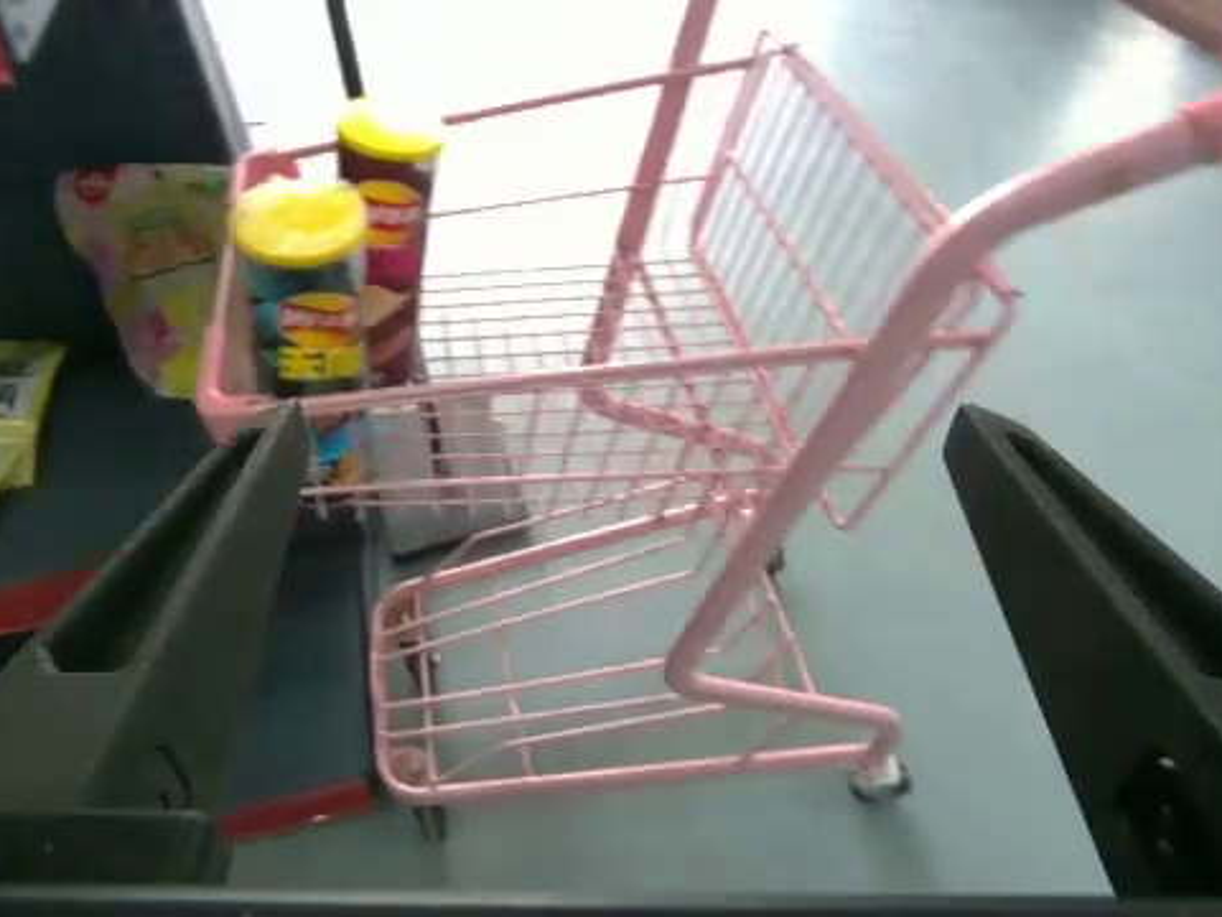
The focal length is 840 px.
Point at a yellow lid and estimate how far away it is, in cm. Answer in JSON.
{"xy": [299, 217], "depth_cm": 42.0}
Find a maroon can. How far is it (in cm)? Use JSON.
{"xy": [390, 143], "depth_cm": 49.7}
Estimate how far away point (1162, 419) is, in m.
1.492
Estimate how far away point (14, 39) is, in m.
0.371
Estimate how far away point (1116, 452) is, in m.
1.446
